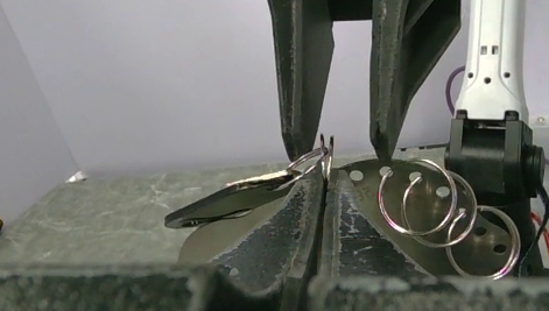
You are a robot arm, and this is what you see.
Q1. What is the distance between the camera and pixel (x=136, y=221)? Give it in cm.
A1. 78 cm.

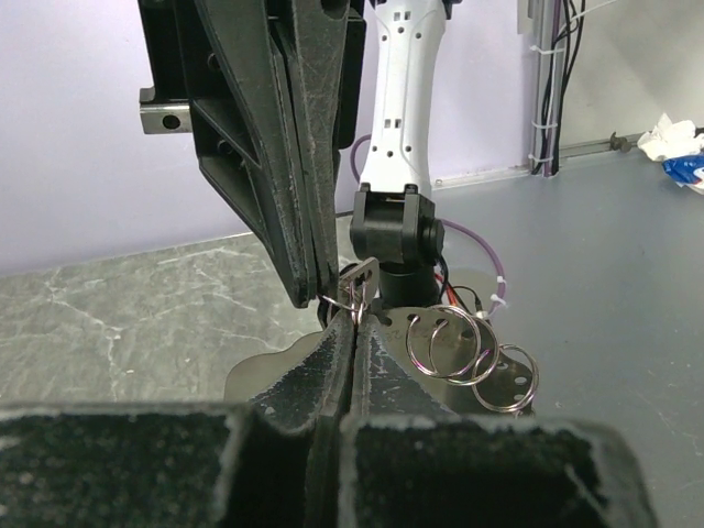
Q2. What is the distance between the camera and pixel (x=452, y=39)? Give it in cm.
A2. 66 cm.

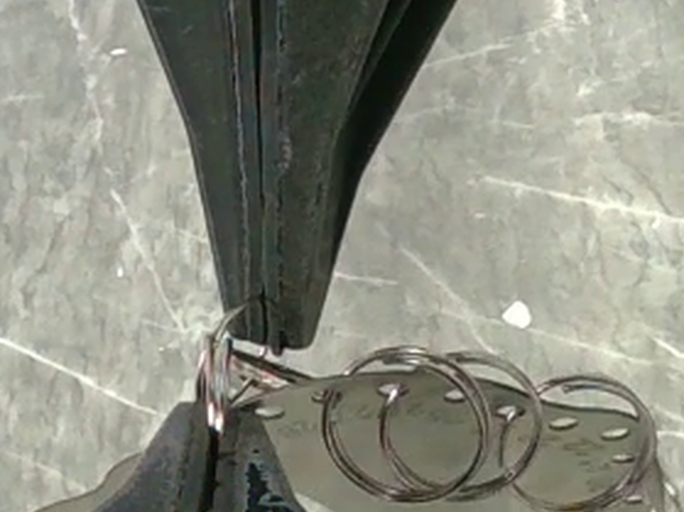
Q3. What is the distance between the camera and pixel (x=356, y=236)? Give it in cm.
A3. 42 cm.

